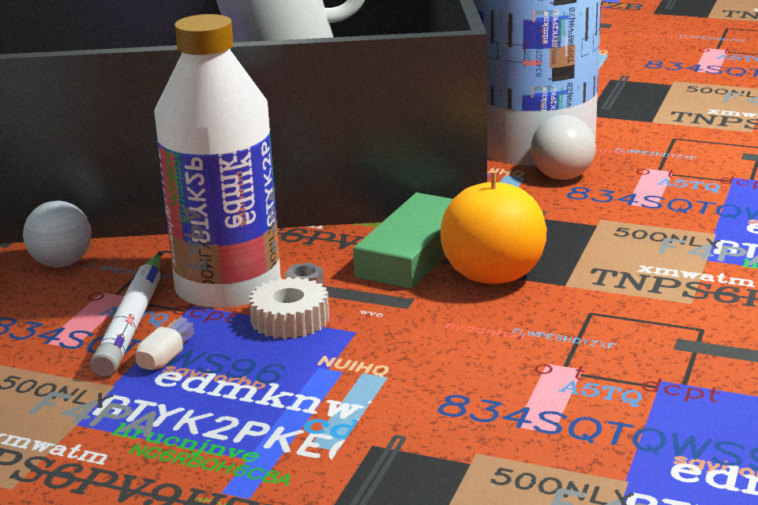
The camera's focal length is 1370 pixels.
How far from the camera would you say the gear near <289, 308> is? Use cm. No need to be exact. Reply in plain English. Relative to the camera, the gear near <289, 308> sits at a depth of 74 centimetres.
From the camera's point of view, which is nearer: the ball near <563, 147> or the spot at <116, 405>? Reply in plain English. The nearer to the camera, of the ball near <563, 147> and the spot at <116, 405>, is the spot at <116, 405>.
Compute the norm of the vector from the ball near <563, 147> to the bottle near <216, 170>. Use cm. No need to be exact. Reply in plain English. Straight-line distance, the ball near <563, 147> to the bottle near <216, 170>: 26 centimetres.
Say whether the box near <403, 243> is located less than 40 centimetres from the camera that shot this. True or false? False
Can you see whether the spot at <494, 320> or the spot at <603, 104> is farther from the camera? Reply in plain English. Of the spot at <494, 320> and the spot at <603, 104>, the more distant from the viewpoint is the spot at <603, 104>.
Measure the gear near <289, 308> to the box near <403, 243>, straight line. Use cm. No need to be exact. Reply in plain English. A straight line from the gear near <289, 308> to the box near <403, 243> would be 9 centimetres long.
